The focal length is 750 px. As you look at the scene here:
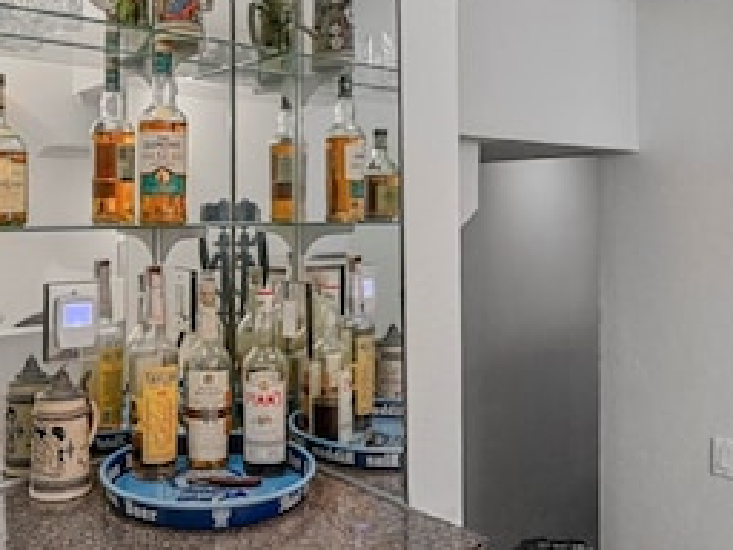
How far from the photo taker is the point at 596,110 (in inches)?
93.6

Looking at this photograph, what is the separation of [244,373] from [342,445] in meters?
0.21

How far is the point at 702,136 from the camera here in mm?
2394

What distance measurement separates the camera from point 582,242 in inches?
110

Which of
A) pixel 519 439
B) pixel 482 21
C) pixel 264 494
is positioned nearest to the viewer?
pixel 264 494

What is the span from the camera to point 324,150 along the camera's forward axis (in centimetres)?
127

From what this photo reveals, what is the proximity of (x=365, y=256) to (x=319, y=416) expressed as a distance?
291mm

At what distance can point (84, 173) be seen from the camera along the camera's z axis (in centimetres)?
119

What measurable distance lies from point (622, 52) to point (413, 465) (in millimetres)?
1807

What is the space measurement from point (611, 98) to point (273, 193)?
4.89 feet

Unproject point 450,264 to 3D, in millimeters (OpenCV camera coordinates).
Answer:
(124, -19, 1209)

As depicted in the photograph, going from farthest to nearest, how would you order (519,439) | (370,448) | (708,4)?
(519,439) → (708,4) → (370,448)

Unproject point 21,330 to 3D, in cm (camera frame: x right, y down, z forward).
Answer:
(-57, 9, 118)

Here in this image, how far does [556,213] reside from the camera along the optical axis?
112 inches

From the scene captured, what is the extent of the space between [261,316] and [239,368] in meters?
0.14

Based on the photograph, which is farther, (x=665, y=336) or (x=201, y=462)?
(x=665, y=336)

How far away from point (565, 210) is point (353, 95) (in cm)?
173

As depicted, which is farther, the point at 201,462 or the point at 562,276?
the point at 562,276

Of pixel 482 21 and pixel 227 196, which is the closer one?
pixel 227 196

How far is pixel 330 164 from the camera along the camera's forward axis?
1267 mm

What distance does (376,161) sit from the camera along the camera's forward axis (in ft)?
3.97

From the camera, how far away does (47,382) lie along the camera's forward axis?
116cm

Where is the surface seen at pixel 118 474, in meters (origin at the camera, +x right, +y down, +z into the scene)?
(-0.38, 0.30, 1.12)
